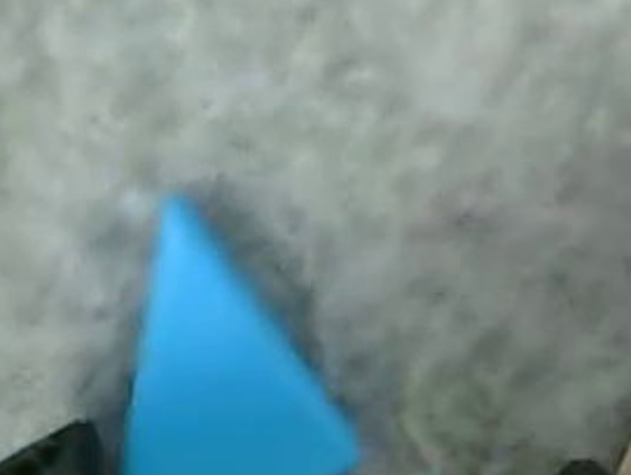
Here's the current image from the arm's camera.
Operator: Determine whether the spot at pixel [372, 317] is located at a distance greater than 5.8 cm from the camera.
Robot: Yes
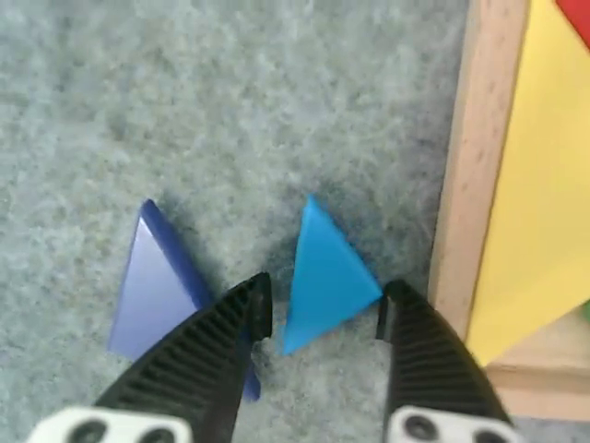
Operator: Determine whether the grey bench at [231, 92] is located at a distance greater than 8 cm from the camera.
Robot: Yes
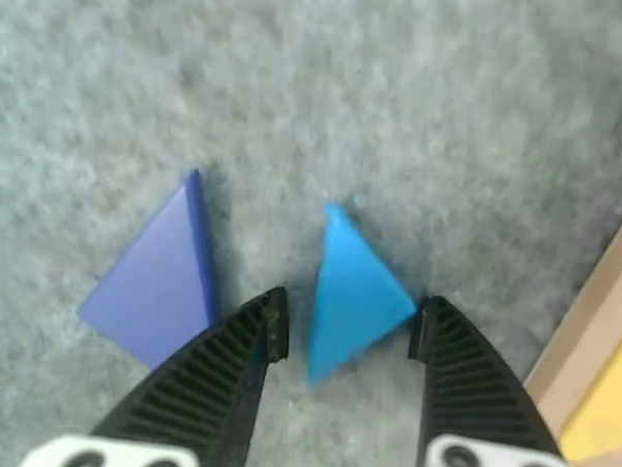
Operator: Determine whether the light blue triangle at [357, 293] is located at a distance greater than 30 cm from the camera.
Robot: No
